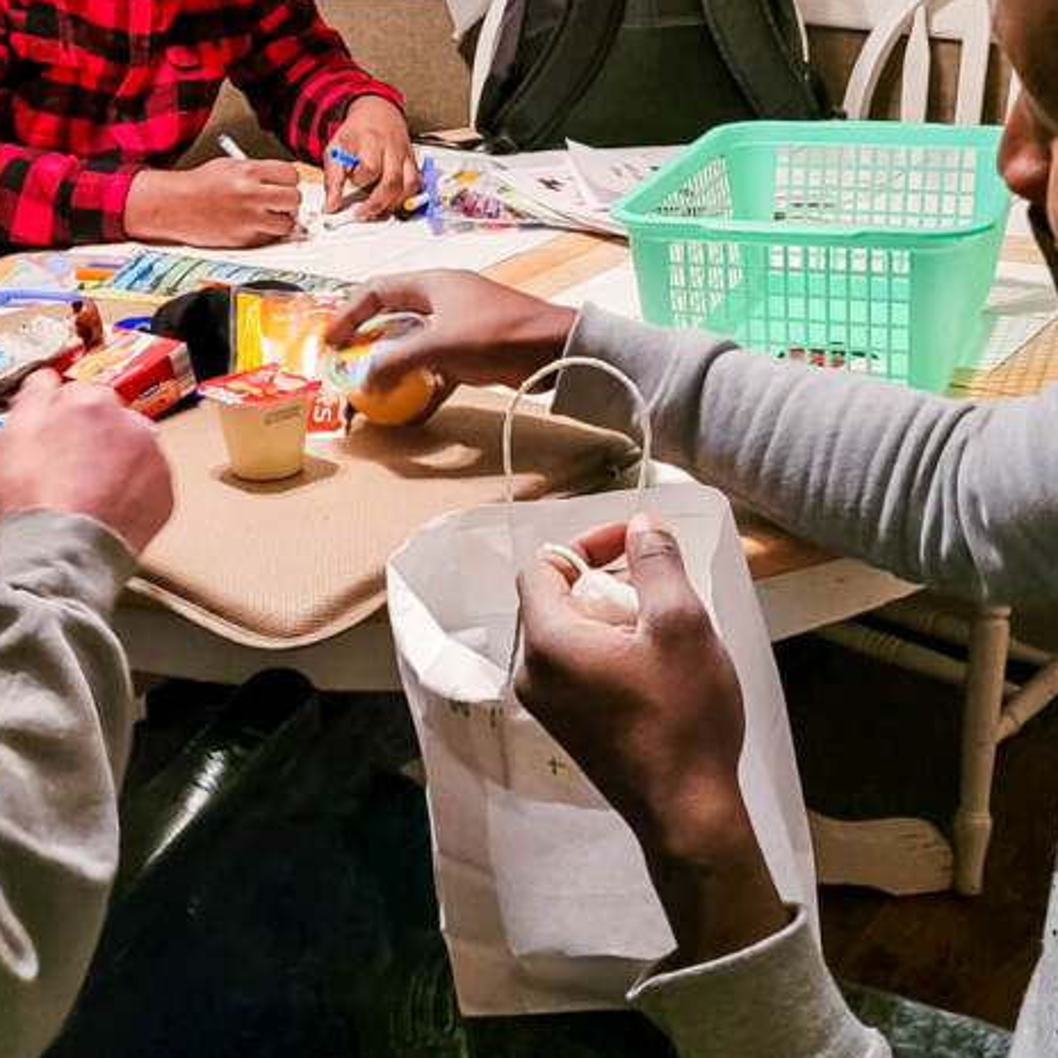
Input: Let me check the distance from the green plastic basket at pixel (826, 242) to the table mat at pixel (240, 523). Report lengths in m.
Output: Approximately 0.44 metres
Input: Where along the depth axis is the green plastic basket at pixel (826, 242), counting from the camera in m?
Output: Approximately 1.44 metres
